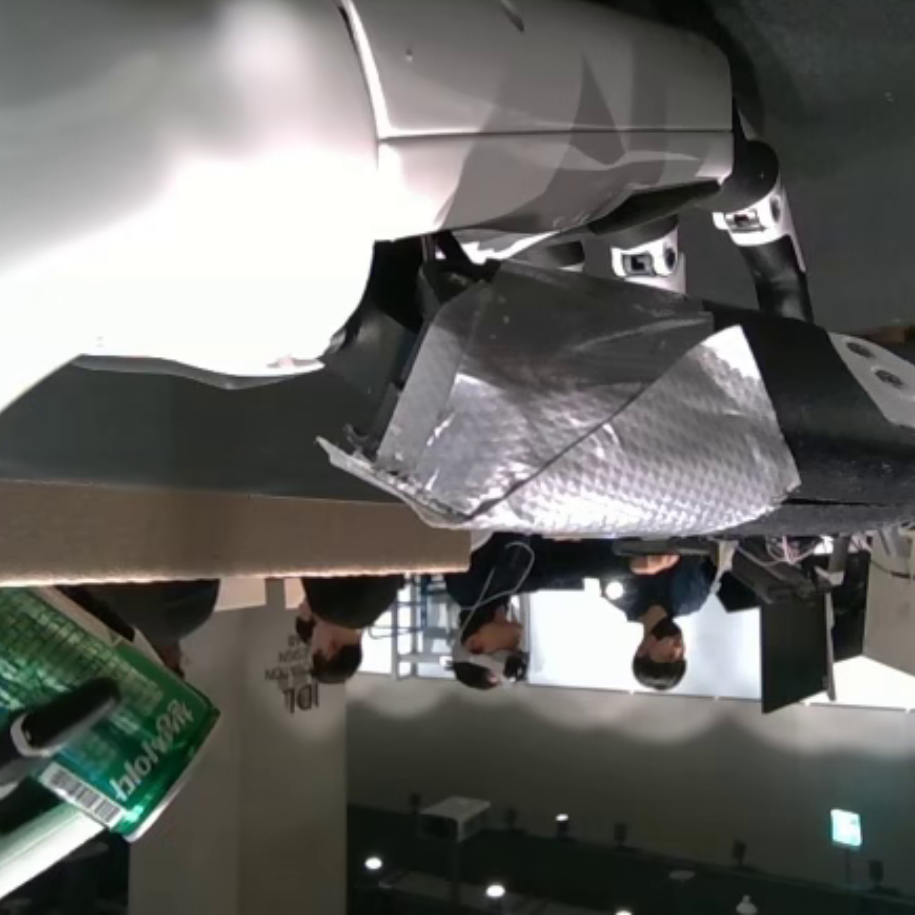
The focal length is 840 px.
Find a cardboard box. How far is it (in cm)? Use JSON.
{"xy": [15, 535], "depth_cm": 18.2}
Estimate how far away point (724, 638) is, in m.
3.67
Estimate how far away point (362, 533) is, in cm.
26.9
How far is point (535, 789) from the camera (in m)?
3.71
